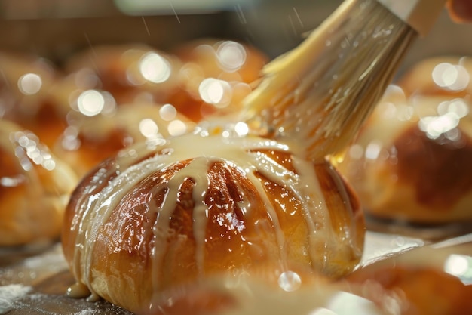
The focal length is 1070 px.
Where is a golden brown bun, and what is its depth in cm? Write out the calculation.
Location: (207, 216)
Endpoints: (62, 230), (357, 202)
Span in pixels = √((357 − 62)² + (230 − 202)²) = 296 px
True span ≈ 9.2 cm
Depth = focal length × true span / span in pixels = 1070 × 9.2 / 296 = 33.3 cm
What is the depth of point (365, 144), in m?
0.476
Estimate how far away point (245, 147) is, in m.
0.350
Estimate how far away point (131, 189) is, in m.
0.338
